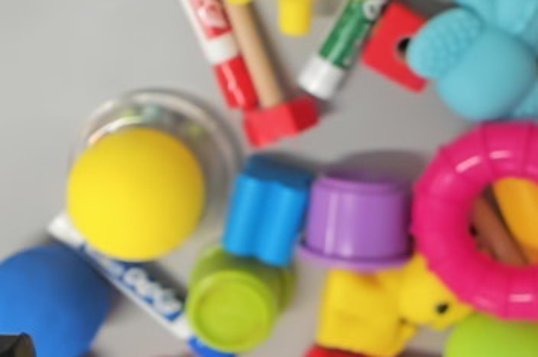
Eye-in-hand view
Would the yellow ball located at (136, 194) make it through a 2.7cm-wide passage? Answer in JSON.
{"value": false}
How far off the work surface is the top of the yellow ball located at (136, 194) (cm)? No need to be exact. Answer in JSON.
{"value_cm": 6}
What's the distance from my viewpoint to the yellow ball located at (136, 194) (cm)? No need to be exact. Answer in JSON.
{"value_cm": 35}
